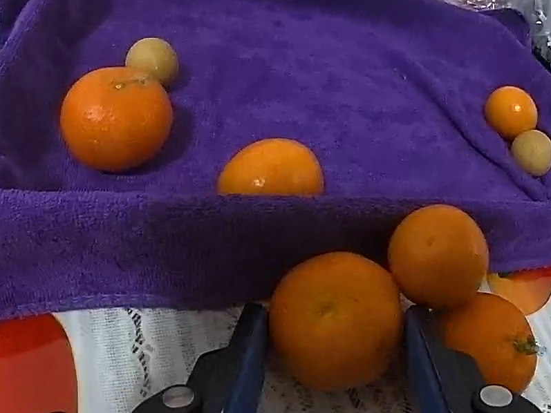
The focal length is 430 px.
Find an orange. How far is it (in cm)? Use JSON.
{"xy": [336, 319], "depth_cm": 10.5}
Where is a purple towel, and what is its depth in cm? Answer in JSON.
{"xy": [378, 76], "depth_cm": 24.9}
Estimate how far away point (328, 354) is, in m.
0.103
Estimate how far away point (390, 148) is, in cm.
20.8
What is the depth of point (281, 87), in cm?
20.9
